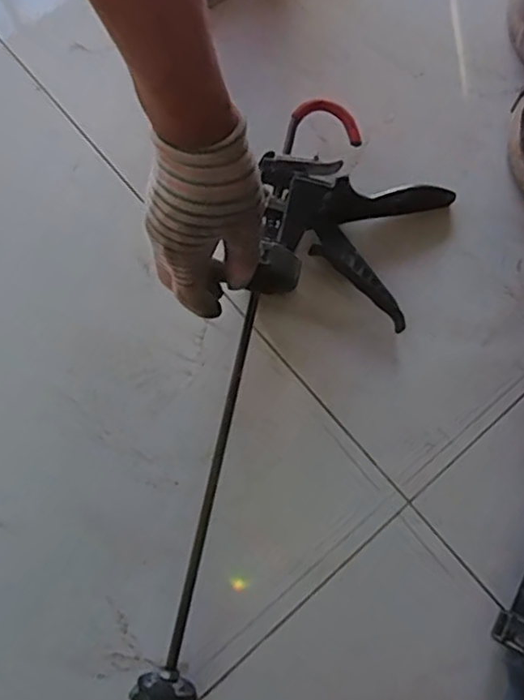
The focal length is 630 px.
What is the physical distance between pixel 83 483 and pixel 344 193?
33.1 centimetres

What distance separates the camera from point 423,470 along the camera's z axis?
515 mm

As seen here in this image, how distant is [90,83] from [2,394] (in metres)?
0.313

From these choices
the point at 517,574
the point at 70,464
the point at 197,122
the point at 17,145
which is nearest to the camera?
the point at 197,122

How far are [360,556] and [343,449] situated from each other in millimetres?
85

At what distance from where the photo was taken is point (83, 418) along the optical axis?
1.758 feet

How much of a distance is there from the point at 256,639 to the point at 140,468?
0.527ft

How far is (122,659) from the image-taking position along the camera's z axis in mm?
484

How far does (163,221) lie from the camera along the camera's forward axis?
420 millimetres

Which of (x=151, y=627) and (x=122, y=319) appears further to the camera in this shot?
(x=122, y=319)

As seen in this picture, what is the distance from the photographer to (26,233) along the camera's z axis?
0.584 m

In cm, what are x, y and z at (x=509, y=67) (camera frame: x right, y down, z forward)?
(25.3, -28.9, 63.2)

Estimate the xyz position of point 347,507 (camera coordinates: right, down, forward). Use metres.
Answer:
(0.069, 0.126, 0.507)

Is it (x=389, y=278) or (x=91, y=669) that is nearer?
(x=91, y=669)

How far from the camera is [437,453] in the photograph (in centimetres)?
51.8

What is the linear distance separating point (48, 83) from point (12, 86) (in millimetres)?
36

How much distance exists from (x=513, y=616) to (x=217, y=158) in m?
0.378

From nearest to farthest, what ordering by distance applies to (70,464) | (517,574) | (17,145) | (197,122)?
(197,122) → (517,574) → (70,464) → (17,145)

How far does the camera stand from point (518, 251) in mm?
570

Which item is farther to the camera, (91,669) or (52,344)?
(52,344)

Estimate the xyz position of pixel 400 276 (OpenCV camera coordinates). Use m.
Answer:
(0.125, -0.067, 0.563)

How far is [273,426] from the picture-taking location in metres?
0.528

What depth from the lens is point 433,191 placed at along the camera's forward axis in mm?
573
